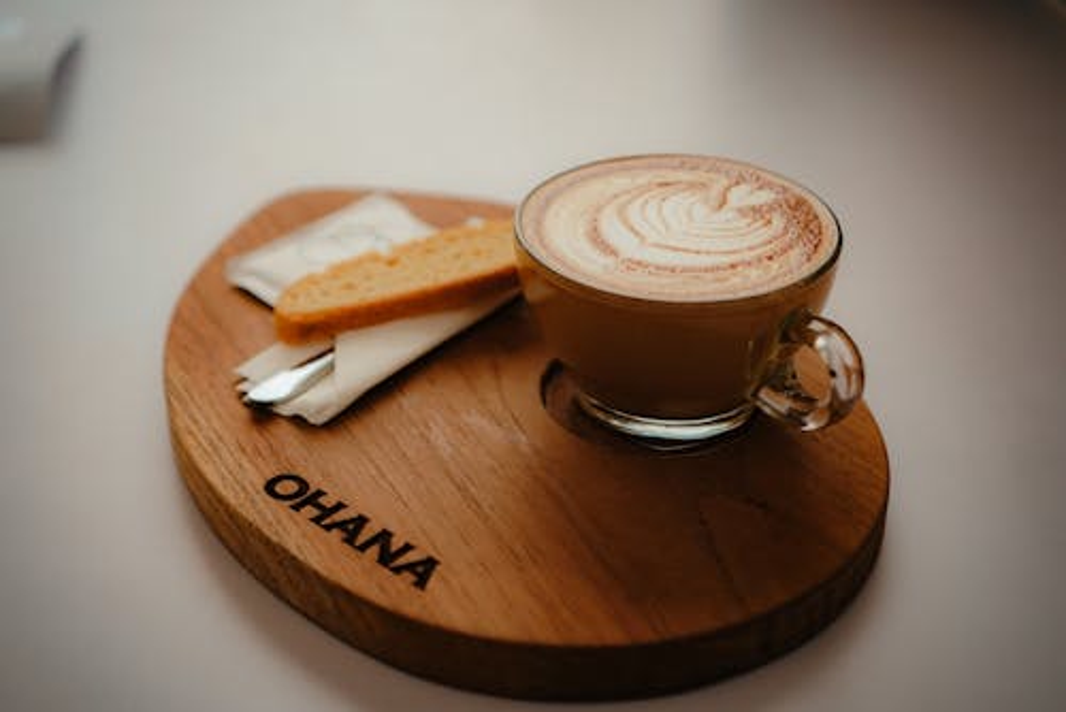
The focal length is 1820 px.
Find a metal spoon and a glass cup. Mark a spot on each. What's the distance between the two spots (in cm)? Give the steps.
Metal spoon: at (288, 382), depth ≈ 58.1 cm
Glass cup: at (691, 344), depth ≈ 52.7 cm
Offset across the image ≈ 12.4 cm
Depth offset = 58.1 - 52.7 = 5.4 cm
Total distance = √(offset across the image² + depth offset²) = √(12.4² + 5.4²) = 13.5 cm
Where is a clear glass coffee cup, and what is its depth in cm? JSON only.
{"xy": [700, 320], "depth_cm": 52.1}
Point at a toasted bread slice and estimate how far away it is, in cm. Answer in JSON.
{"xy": [399, 282], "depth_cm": 61.7}
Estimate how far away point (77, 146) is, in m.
0.80
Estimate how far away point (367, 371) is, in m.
0.58
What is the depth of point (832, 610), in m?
0.52
